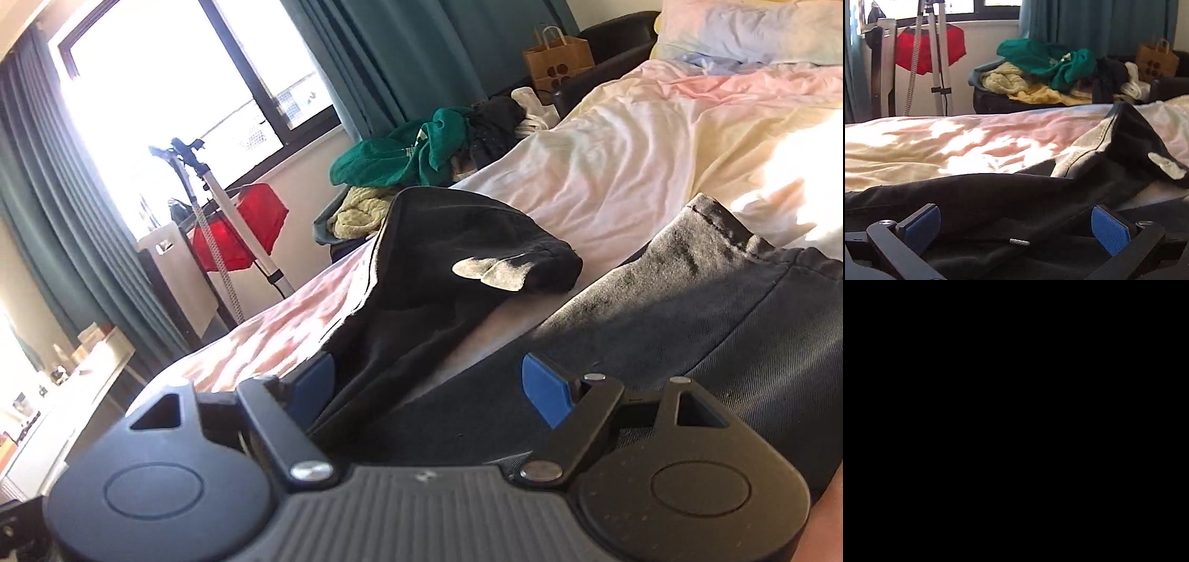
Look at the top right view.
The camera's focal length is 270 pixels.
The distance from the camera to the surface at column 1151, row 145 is 53 cm.
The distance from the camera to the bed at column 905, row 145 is 53 cm.
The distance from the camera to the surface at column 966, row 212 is 31 cm.
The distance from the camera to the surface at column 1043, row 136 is 60 cm.
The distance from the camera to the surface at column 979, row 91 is 152 cm.
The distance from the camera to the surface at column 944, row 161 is 51 cm.
